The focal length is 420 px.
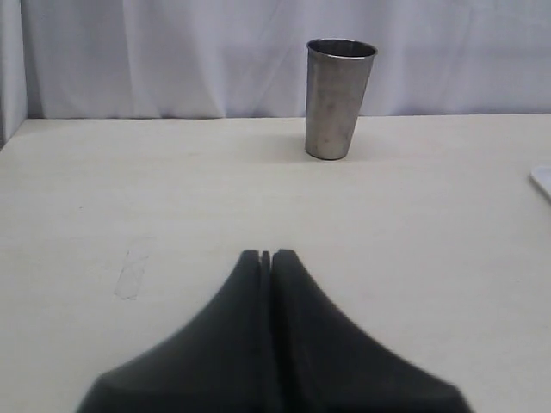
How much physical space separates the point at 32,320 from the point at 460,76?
697 mm

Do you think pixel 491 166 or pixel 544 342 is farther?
pixel 491 166

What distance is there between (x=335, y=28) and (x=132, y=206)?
1.321 feet

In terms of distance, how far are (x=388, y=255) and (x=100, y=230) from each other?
0.939 feet

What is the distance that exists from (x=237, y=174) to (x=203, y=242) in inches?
5.49

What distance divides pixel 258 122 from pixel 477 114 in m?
0.390

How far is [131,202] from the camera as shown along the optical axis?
470 millimetres

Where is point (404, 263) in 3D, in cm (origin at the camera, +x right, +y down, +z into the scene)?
(12.4, 7.3, 40.5)

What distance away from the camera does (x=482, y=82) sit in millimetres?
733

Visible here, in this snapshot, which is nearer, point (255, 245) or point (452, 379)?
point (452, 379)

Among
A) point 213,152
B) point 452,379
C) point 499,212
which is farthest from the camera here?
point 213,152

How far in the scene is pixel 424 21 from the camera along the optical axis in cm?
66.1

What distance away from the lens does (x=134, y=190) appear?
1.608 ft

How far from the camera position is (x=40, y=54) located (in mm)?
596

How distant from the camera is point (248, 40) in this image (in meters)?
0.634

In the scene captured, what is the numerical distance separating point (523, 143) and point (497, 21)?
19.9 cm

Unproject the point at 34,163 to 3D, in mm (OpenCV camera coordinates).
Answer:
(-297, -30, 532)

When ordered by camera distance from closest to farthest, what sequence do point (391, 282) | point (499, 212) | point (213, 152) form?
1. point (391, 282)
2. point (499, 212)
3. point (213, 152)

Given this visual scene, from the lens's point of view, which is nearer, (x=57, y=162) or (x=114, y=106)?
(x=57, y=162)

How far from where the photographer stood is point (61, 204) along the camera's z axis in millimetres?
460

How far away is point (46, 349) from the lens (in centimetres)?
30.7

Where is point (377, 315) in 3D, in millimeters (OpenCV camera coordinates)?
(85, 105, 349)

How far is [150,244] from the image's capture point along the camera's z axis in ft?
1.345
